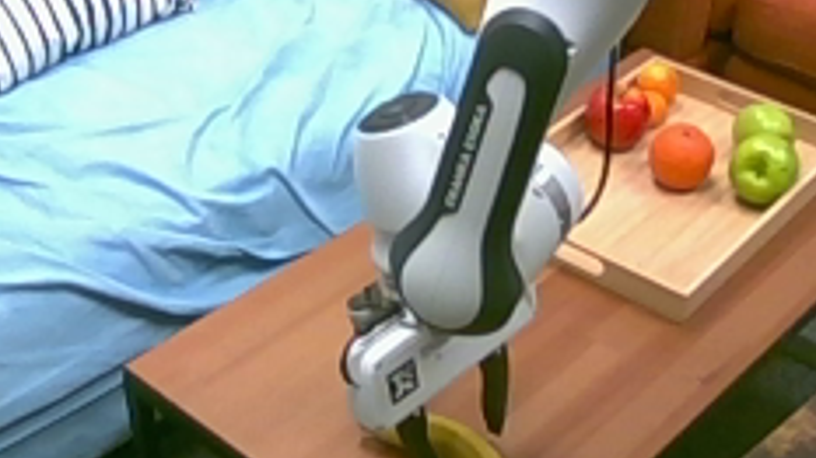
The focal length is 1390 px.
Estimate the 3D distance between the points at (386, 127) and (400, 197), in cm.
5.6
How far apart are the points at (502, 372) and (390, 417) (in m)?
0.141
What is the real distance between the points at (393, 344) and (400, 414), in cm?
6.5
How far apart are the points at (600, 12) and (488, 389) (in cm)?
45.5
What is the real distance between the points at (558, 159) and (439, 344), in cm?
20.2
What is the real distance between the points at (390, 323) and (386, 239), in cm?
7.7
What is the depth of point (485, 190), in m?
0.945
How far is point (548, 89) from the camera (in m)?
0.901
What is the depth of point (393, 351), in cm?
112.0
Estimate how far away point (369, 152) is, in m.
1.066
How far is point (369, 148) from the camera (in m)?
1.065
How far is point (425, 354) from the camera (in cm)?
115.1
